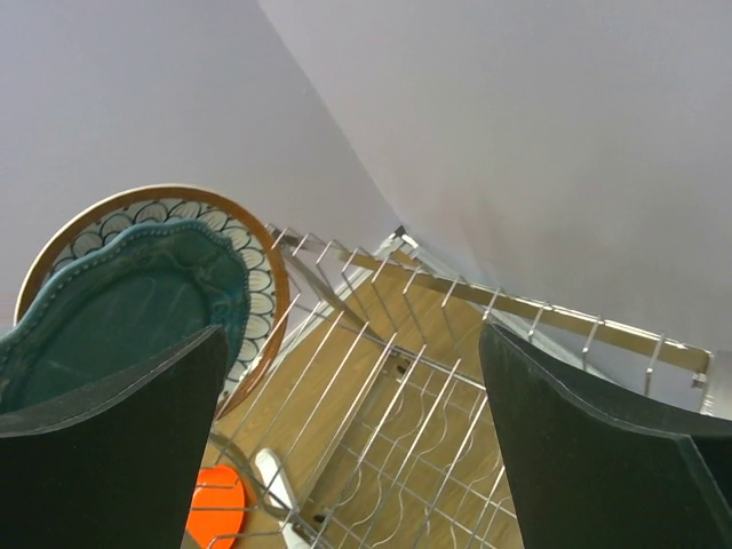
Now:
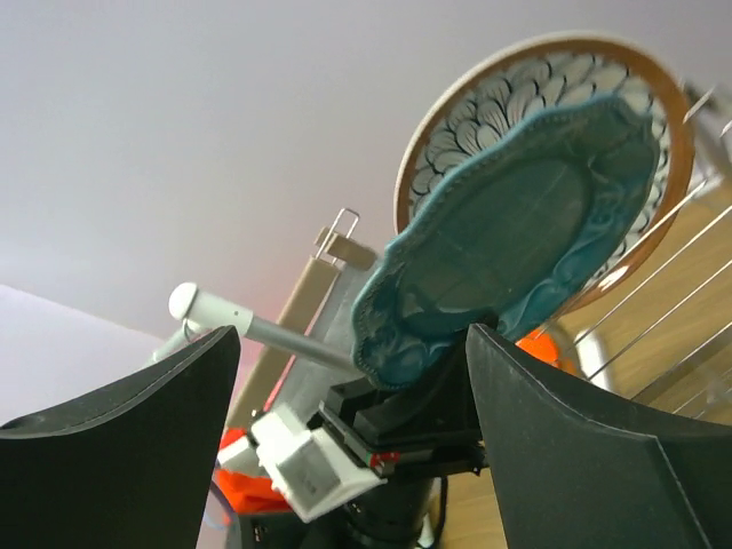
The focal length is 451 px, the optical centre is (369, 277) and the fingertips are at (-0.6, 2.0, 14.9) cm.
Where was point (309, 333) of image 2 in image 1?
out of view
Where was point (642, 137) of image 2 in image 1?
[228, 253]
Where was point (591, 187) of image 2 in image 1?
[205, 296]
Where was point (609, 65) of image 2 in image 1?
[213, 210]
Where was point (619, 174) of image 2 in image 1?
[223, 284]
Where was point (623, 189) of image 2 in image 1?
[230, 297]
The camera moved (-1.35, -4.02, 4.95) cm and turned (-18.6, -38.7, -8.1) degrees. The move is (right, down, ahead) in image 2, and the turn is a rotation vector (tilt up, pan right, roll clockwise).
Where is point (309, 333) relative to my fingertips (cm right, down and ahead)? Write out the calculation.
Same point in image 1: out of view, so can't triangulate
Depth ~ 41.0 cm
Right of the camera = (x - centre x) * depth / focal length = (309 - 369) * 41.0 / 451 = -5.5 cm
Down from the camera = (y - centre y) * depth / focal length = (333 - 277) * 41.0 / 451 = 5.1 cm
From the fingertips = (right, down, depth) - fingertips = (-5.5, 5.1, 41.0) - (-0.6, 2.0, 14.9) = (-4.9, 3.1, 26.1) cm
Between the fingers? no
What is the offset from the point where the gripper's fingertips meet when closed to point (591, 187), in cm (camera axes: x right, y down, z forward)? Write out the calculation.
Same point in image 1: (205, 296)
Lens distortion: small
Corrected for the turn = (205, 296) rotated by (18.6, 38.7, 8.1) degrees = (534, 139)
Disparity in x = 534 - 591 = -57 px
Pixels from centre = 534 - 369 = 165 px
Depth = (focal length * move right - pixels from centre * move ahead) / disparity = (451 * (-1.35) - 165 * 4.95) / (-57) = (-608.85 - 816.75) / (-57) = -1425.6 / (-57) = 25.0 cm
Right of the camera ~ 12.5 cm
Down from the camera ~ -5.1 cm
From the fingertips = (right, down, depth) - fingertips = (12.5, -5.1, 25.0) - (-0.6, 2.0, 14.9) = (13.1, -7.1, 10.1) cm
Between the fingers? no
